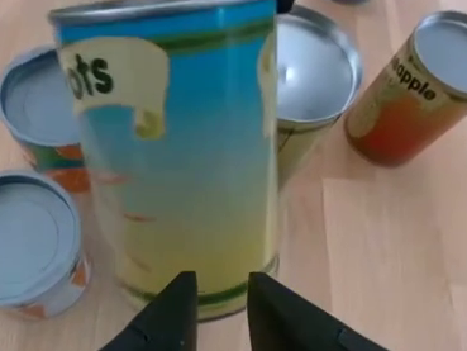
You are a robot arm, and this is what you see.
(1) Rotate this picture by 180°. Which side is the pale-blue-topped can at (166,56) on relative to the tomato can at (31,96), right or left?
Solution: left
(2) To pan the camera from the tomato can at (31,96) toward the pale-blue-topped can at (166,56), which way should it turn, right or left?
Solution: right
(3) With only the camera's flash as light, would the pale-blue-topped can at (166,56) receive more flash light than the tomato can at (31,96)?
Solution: yes
